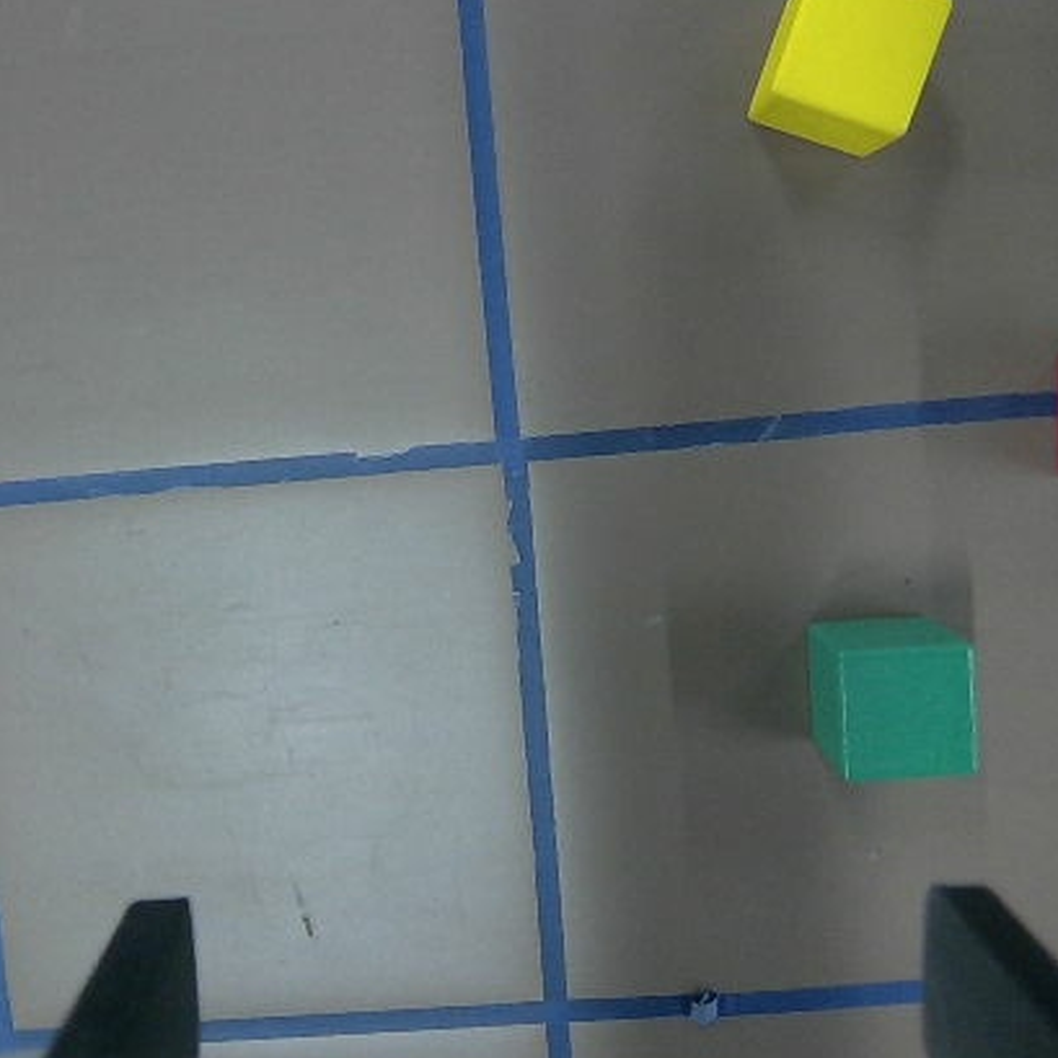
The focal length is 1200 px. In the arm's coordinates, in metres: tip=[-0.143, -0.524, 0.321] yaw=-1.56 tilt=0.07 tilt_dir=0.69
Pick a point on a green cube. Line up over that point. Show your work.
Green cube: at (896, 691)
Spot straight below the gripper: (528, 579)
Gap right in the picture ≈ 0.132 m
Gap up in the picture ≈ -0.035 m
Picture right, in the arm's axes = (cos(yaw), sin(yaw)) = (cos(-1.56), sin(-1.56)) = (0.011, -1.000)
Picture up, in the arm's axes = (-sin(yaw), cos(yaw)) = (1.000, 0.011)
Move = gap right × picture right + gap up × picture up = 0.132 × (0.011, -1.000) + (-0.035) × (1.000, 0.011) = (-0.034, -0.132) m
Goal = tip + move = (-0.143, -0.524) + (-0.034, -0.132) = (-0.177, -0.656) m
Distance to move = √((-0.034)² + (-0.132)²) = 0.136 m
Lined up before moving (within 0.02 m)? 0.136 ≥ 0.02, so no
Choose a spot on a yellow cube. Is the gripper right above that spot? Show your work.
Yellow cube: at (854, 42)
Spot straight below the gripper: (528, 579)
Gap right in the picture ≈ 0.114 m
Gap up in the picture ≈ 0.193 m
Picture right, in the arm's axes = (cos(yaw), sin(yaw)) = (cos(-1.56), sin(-1.56)) = (0.011, -1.000)
Picture up, in the arm's axes = (-sin(yaw), cos(yaw)) = (1.000, 0.011)
Move = gap right × picture right + gap up × picture up = 0.114 × (0.011, -1.000) + 0.193 × (1.000, 0.011) = (0.194, -0.112) m
Goal = tip + move = (-0.143, -0.524) + (0.194, -0.112) = (0.051, -0.636) m
Distance to move = √(0.194² + (-0.112)²) = 0.224 m
Lined up (within 0.02 m)? 0.224 ≥ 0.02, so no
